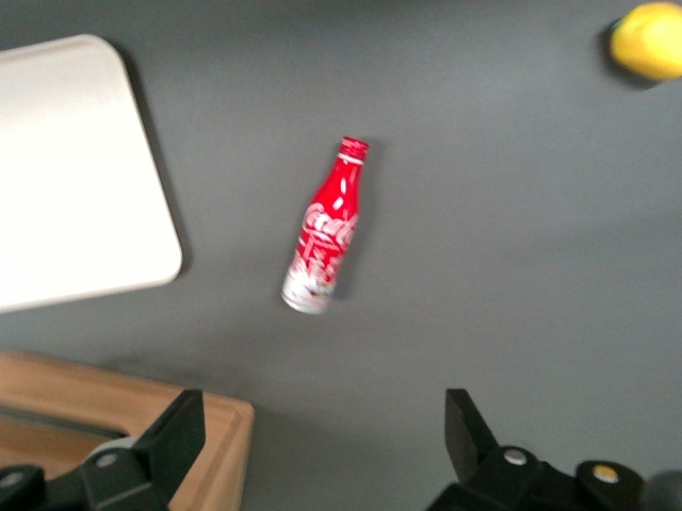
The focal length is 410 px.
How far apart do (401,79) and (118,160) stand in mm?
314

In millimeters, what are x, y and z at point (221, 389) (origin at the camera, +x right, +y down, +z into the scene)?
(-160, 171, 526)

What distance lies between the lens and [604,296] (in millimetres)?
471

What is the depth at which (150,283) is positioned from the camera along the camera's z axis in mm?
486

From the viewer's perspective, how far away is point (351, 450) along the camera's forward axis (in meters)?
0.545

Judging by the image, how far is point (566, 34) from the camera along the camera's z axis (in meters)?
0.397

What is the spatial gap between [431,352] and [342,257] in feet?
0.556

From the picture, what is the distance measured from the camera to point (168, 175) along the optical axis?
17.70 inches

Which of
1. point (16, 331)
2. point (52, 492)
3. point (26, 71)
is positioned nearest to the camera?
point (52, 492)

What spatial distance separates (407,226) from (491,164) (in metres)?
0.110

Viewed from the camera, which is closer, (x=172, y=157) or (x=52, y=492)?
(x=52, y=492)

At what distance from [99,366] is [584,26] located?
67.2 cm

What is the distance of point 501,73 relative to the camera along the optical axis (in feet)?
1.342

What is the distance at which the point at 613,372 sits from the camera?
49.8 cm

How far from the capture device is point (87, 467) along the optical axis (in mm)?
95

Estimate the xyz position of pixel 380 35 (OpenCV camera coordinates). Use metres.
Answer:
(0.035, -0.218, 0.404)

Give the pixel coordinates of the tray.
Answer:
[75,169]

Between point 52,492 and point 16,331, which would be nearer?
point 52,492
